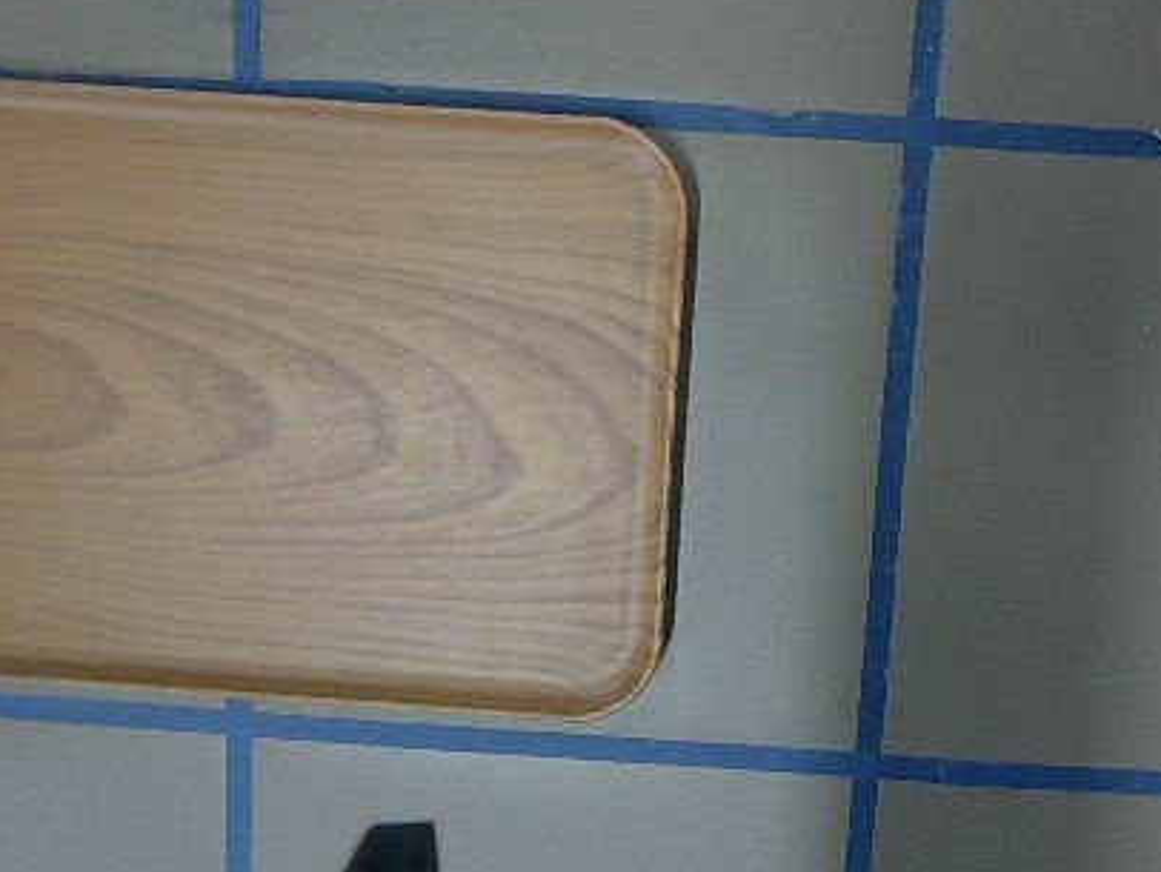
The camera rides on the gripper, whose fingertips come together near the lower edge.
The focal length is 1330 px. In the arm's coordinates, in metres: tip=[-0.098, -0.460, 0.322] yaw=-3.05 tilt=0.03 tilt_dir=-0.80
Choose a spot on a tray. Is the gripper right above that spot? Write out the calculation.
Tray: pixel (244, 393)
Where the gripper would land: (787, 446)
Offset right in the image ≈ -0.203 m
Offset up in the image ≈ 0.025 m
Image right, in the arm's axes = (cos(yaw), sin(yaw)) = (cos(-3.05), sin(-3.05)) = (-0.996, -0.091)
Image up, in the arm's axes = (-sin(yaw), cos(yaw)) = (0.091, -0.996)
Move = offset right × image right + offset up × image up = -0.203 × (-0.996, -0.091) + 0.025 × (0.091, -0.996) = (0.204, -0.006) m
New position = tip + move = (-0.098, -0.460) + (0.204, -0.006) = (0.106, -0.466) m
Distance to move = √(0.204² + (-0.006)²) = 0.204 m
Lined up (within 0.02 m)? 0.204 ≥ 0.02, so no
